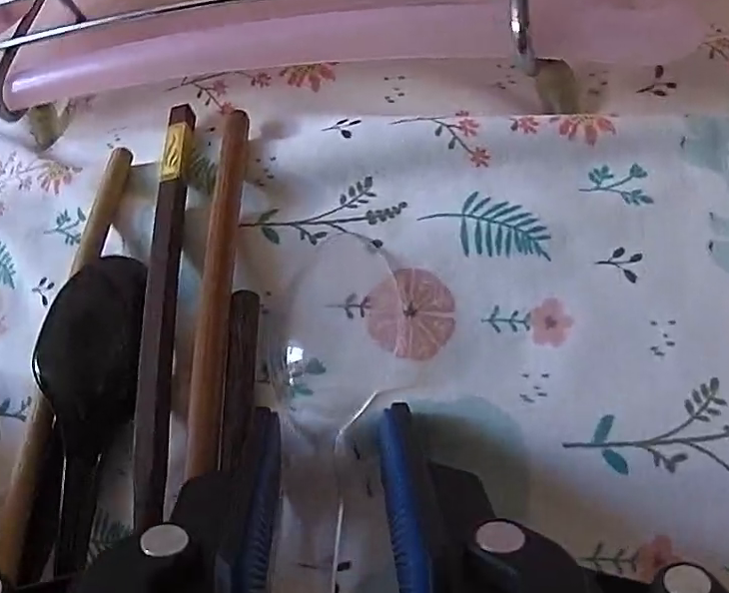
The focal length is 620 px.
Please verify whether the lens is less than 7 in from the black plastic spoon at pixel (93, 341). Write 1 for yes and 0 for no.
1

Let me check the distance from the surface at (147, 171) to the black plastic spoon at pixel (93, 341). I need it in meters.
0.061 m

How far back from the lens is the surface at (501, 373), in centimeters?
13.3 cm

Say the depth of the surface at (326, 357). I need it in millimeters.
144 mm

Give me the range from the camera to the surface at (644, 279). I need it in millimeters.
133 mm

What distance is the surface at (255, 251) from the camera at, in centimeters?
16.1 cm

